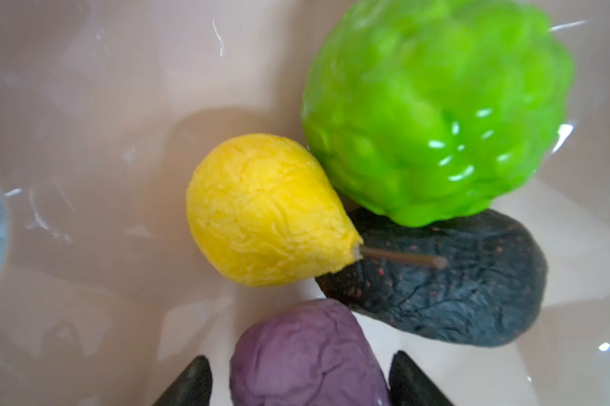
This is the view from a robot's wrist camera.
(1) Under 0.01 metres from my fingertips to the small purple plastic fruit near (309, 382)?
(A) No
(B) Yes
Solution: (A) No
